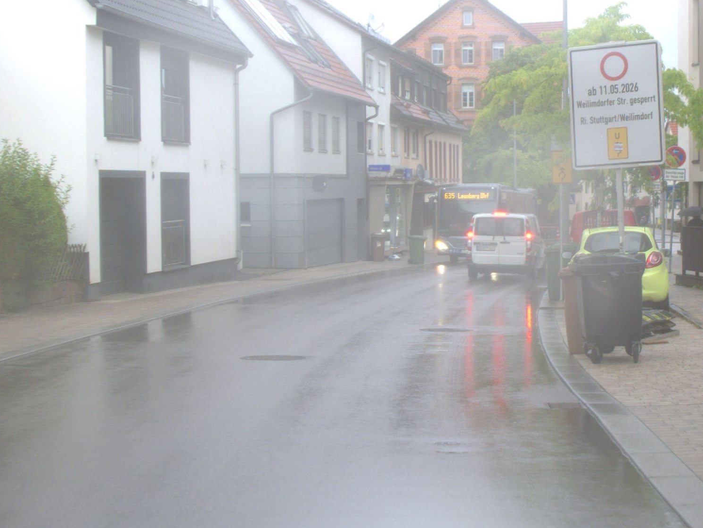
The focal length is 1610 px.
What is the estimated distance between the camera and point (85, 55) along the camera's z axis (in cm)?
3140

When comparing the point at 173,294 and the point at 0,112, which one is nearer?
the point at 0,112

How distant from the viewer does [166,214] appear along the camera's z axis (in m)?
35.5

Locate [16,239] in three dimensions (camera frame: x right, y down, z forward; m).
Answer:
(-5.66, -0.41, 27.21)

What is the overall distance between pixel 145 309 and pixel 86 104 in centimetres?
462

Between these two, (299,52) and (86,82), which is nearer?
(86,82)

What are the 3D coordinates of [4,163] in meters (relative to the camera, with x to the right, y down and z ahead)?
(-5.98, -1.71, 27.75)

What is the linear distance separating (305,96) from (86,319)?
80.5ft

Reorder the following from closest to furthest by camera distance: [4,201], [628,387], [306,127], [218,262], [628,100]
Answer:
[628,387], [628,100], [4,201], [218,262], [306,127]

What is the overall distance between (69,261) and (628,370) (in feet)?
45.1

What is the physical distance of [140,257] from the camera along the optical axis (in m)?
35.2

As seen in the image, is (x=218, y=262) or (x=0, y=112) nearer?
(x=0, y=112)

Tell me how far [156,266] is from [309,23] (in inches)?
1010

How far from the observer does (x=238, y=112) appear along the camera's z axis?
137ft

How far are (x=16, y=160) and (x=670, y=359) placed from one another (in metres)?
17.4

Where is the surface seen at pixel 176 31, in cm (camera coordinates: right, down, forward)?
(-385, -507, 3546)

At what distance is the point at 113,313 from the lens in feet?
91.5

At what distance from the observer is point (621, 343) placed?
17639 mm

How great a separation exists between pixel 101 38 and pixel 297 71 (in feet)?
62.8

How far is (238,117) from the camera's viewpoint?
41.6m

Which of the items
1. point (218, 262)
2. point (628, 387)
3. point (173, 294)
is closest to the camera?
point (628, 387)

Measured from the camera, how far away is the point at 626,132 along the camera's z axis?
2112cm

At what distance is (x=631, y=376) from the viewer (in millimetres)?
16537
